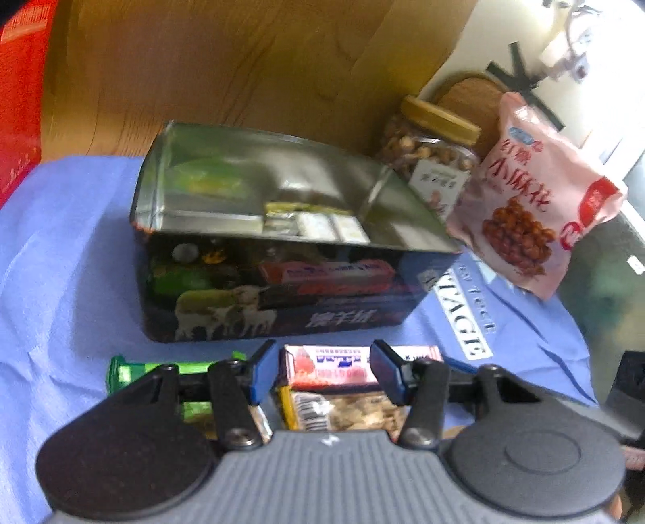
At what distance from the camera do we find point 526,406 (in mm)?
63

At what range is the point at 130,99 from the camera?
20.9cm

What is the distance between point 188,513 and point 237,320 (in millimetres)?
123

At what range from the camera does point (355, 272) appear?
15.8cm

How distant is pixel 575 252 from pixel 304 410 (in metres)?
0.583

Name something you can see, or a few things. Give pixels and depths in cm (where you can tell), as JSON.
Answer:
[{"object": "nut bar", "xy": [347, 411], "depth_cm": 14.7}, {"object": "wooden board", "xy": [222, 61], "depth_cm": 21.4}, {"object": "pink snack box", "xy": [331, 365]}, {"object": "blue cloth", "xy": [61, 262]}, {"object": "dark open tin box", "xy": [282, 282], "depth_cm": 14.4}, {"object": "green packet", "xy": [133, 371], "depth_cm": 11.4}]

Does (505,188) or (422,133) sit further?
(505,188)

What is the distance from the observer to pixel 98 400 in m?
0.108

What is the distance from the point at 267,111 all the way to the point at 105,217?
0.621ft

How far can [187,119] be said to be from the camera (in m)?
0.253

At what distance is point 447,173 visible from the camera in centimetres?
26.6

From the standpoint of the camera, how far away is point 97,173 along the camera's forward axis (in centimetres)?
19.7

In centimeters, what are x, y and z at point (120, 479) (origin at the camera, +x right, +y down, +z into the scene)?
(-4.2, 4.1, 3.8)

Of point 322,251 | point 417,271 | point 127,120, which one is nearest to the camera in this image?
point 322,251

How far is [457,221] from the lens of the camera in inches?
15.55

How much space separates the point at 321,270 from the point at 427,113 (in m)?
0.200

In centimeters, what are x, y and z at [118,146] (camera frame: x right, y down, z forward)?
(-22.7, -14.0, 24.0)

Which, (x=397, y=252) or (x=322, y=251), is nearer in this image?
(x=322, y=251)
